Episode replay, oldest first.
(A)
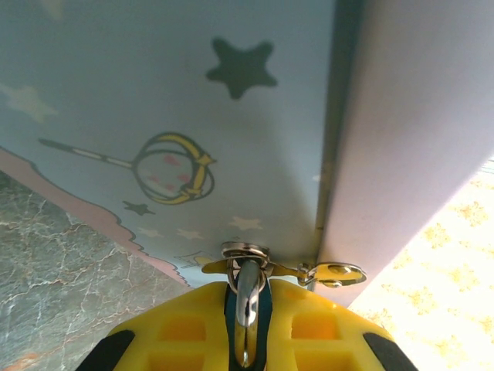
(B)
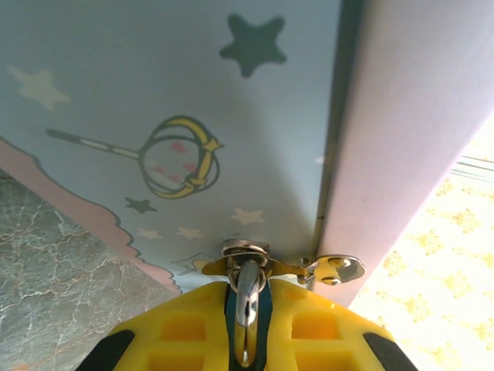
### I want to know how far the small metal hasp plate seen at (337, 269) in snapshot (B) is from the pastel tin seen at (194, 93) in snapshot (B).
Roughly 67 mm.

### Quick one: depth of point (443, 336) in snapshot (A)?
Point (443, 336) in snapshot (A) sits about 578 mm away.

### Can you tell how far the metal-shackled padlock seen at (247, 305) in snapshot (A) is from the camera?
65 mm or so.

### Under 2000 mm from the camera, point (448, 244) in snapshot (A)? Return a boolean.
true

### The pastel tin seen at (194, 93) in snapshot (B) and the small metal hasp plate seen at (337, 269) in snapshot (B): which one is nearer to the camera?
The pastel tin, by the look of it.

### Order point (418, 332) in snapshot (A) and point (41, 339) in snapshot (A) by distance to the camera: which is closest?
That would be point (41, 339) in snapshot (A).

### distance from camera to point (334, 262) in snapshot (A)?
85 mm or so.

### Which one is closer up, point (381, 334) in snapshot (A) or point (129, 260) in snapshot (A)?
Point (381, 334) in snapshot (A) is closest.

